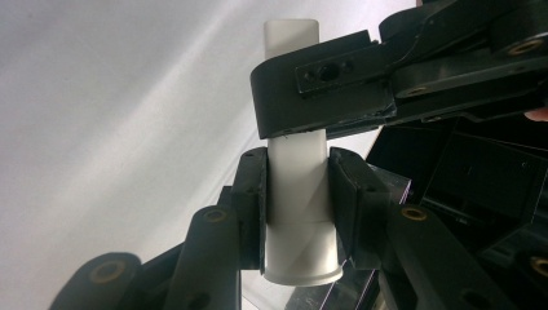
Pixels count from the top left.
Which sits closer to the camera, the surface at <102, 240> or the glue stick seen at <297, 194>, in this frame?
glue stick seen at <297, 194>
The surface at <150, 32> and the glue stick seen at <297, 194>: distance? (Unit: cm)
9.2
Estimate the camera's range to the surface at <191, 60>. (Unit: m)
0.138
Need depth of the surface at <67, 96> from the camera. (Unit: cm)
10.2
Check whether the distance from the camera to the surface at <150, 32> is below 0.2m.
yep
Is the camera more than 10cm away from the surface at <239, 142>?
yep
